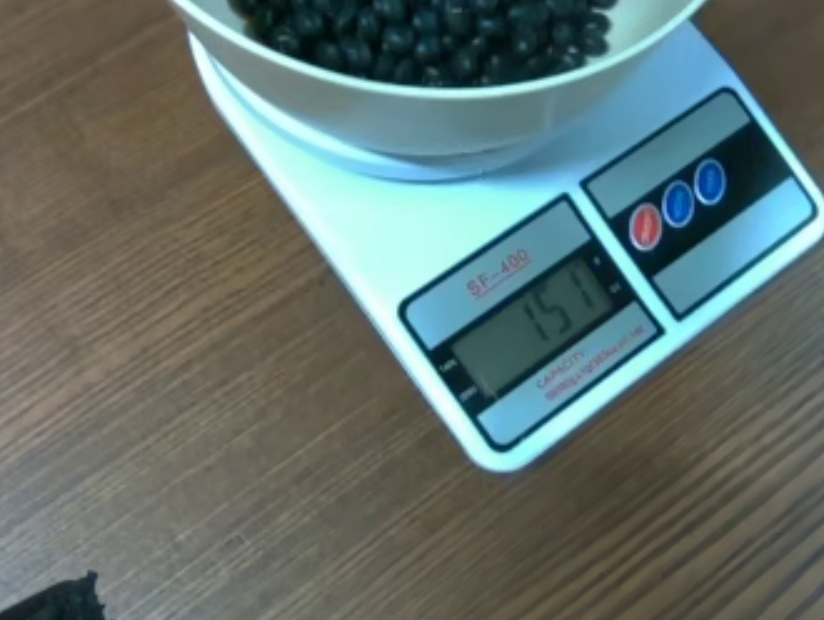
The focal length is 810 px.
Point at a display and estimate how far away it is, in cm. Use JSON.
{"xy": [565, 303], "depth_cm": 25.5}
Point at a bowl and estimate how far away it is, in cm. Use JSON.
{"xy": [410, 121], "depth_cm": 18.7}
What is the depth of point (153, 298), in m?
0.259
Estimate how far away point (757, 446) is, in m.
0.272
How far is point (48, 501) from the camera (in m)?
0.241
